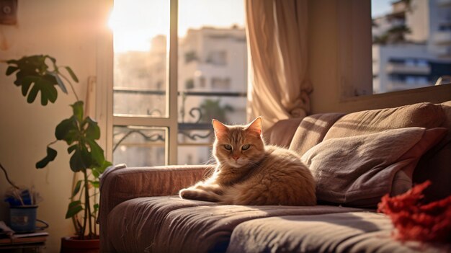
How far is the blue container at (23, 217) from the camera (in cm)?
318.9
